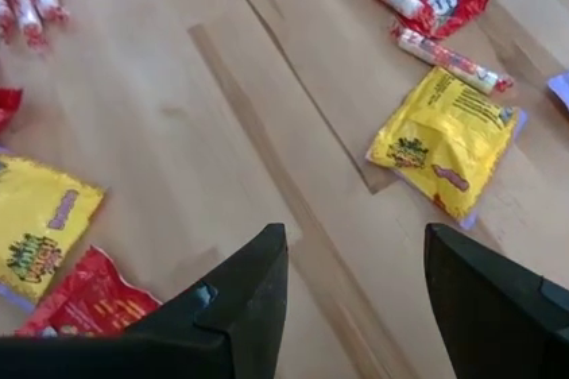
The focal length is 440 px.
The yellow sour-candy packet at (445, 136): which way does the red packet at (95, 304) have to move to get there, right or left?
right

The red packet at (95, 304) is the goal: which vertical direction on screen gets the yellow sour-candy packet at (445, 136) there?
down

